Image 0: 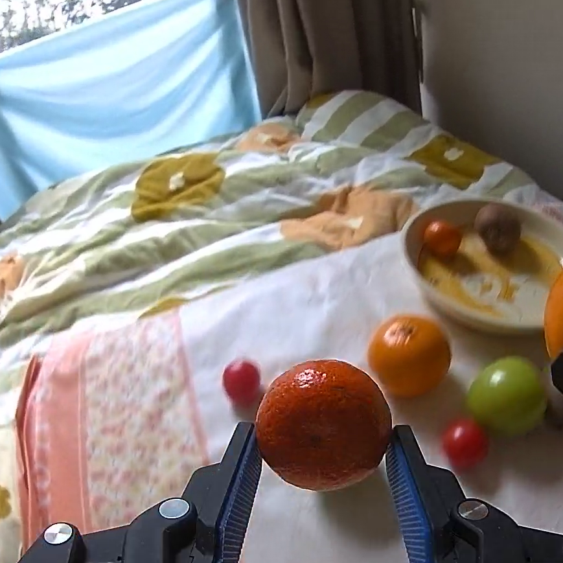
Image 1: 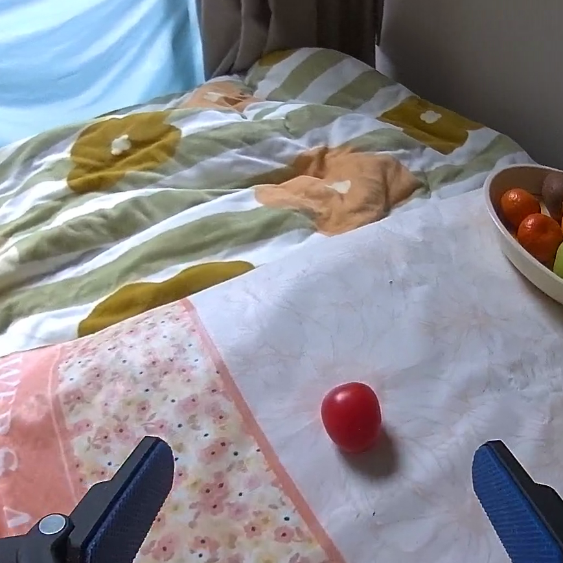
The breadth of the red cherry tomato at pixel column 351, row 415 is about 30 millimeters.
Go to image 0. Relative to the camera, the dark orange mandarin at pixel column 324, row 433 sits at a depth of 102 millimeters.
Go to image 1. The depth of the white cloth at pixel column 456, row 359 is 238 millimeters.
